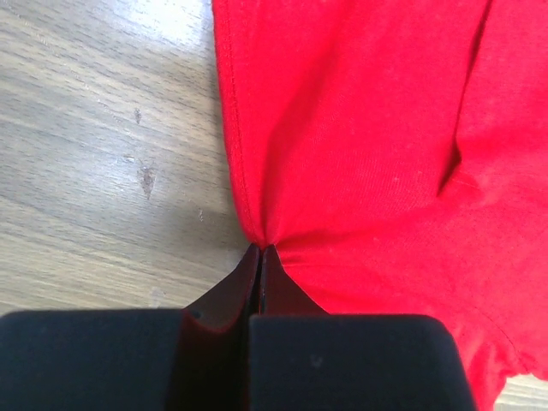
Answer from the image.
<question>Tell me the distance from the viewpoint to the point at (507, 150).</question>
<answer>15 cm</answer>
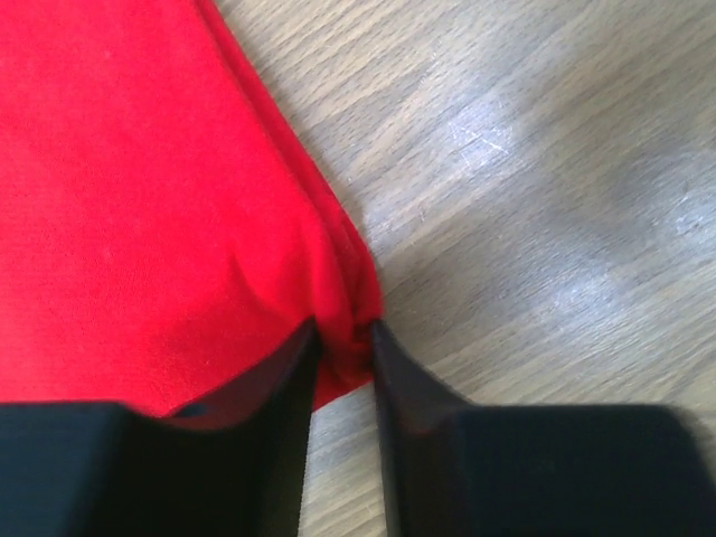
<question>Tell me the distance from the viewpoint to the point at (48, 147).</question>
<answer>15 cm</answer>
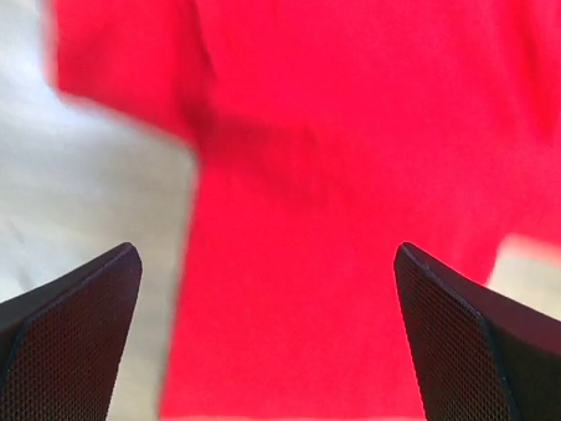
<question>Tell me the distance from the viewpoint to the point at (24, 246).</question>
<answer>22 cm</answer>
